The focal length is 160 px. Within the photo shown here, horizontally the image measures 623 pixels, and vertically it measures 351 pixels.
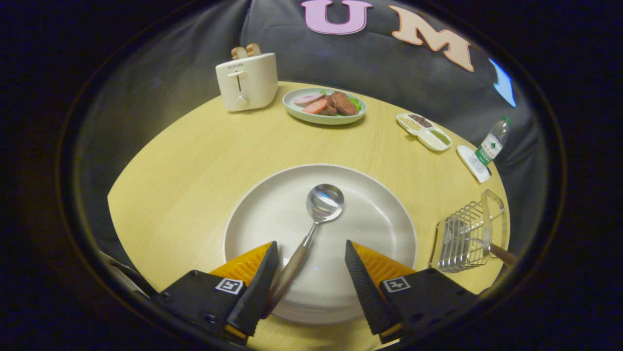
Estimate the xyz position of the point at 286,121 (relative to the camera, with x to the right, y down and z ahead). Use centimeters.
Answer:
(-6.4, -15.7, 33.6)

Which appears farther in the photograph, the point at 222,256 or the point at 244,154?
the point at 244,154

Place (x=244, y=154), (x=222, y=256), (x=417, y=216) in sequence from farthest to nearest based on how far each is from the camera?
(x=244, y=154) → (x=417, y=216) → (x=222, y=256)

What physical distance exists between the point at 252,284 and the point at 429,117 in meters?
0.778

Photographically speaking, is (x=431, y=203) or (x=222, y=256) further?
(x=431, y=203)

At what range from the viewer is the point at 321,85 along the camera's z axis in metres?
0.603

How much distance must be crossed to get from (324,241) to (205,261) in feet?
0.521

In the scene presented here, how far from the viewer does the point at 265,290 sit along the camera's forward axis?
0.089 m

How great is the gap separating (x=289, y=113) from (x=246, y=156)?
7.40 inches

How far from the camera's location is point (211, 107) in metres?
0.403

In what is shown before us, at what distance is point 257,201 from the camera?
0.183 metres

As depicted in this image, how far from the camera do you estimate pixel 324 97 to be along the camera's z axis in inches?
14.86

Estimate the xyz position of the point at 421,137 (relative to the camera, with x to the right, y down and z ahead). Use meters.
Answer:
(0.262, -0.126, 0.316)

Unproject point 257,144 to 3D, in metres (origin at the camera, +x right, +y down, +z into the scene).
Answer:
(-0.109, -0.081, 0.280)

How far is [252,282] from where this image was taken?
77 millimetres

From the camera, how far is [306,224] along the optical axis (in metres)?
0.182

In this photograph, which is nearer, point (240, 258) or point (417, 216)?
point (240, 258)

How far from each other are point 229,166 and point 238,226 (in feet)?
0.434

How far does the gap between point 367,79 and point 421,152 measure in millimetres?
447

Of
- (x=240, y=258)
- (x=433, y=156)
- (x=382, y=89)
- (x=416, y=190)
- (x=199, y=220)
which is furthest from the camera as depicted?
(x=382, y=89)

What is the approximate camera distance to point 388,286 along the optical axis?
6.1 centimetres

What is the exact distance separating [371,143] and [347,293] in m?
0.300

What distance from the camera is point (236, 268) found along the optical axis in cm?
9.1
